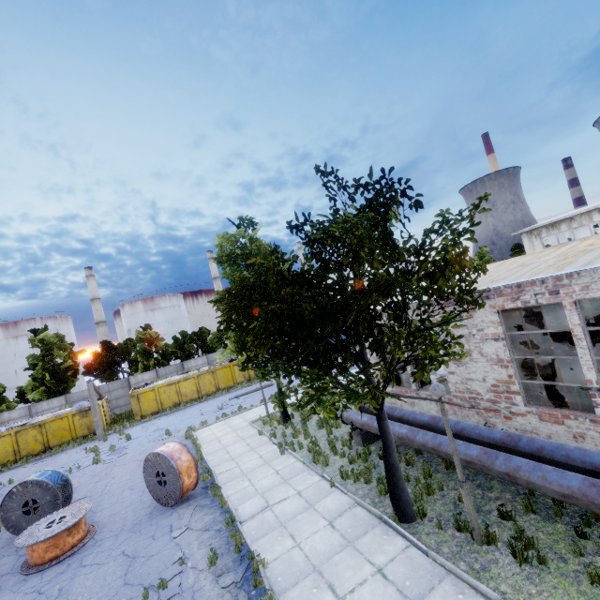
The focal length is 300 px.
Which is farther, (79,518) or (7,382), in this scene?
(7,382)

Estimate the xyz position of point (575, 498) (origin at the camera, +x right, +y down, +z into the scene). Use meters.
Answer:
(5.21, 3.76, 5.68)

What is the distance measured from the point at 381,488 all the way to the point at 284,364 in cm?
685

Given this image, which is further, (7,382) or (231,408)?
(7,382)

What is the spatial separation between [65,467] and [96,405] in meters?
5.43

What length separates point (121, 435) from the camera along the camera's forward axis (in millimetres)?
23578

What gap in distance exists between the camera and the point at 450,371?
11516 millimetres

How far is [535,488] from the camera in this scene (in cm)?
630

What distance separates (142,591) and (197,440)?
1010cm

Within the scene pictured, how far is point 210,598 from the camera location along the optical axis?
6762mm

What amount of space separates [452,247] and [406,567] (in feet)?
21.7

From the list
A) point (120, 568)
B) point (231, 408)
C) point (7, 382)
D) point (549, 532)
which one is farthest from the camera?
point (7, 382)

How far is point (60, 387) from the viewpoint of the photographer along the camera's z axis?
1238 inches

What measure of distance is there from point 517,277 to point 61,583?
53.1ft

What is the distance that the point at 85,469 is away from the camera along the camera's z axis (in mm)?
17812

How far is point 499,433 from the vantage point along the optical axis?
26.3ft

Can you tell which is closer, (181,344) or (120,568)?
(120,568)

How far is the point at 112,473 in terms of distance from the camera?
15969 mm

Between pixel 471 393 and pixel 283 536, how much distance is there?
7.84m

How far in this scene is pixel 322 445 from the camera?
42.4ft

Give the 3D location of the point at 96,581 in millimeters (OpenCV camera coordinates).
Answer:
(-5591, 7725, 8227)

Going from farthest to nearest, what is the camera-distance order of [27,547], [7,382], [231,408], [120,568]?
[7,382] → [231,408] → [27,547] → [120,568]

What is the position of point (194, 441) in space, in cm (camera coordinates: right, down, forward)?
(-608, 813, 1730)
